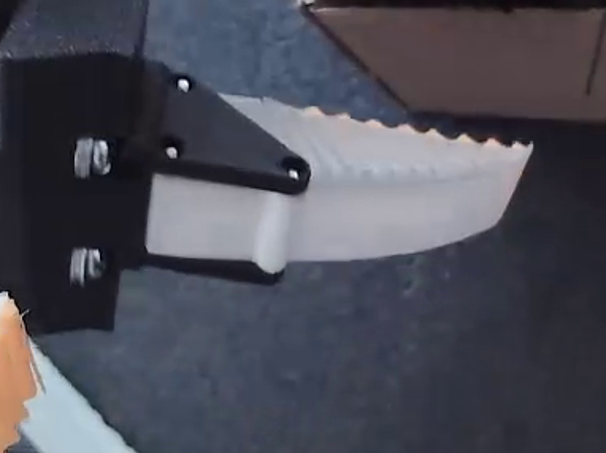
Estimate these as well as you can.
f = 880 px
How far off is point (151,187) from whoever took this picture? Answer in a sentence.
I'd estimate 14.9 centimeters.
Compute the depth of point (111,186) in camera coordinates. Tell me briefly.
Somewhere near 14.6 centimeters.
I'm wondering how far point (303,135) is from point (552,300). Tell me briefly.
15.9 centimeters
Please give distance of point (500,336) from point (460,68). Tell me briefly.
Approximately 9.3 centimeters.
How far would I have to move to get from point (464,13) to point (111,186) in a straight line? Tell me briefly.
approx 12.2 centimeters
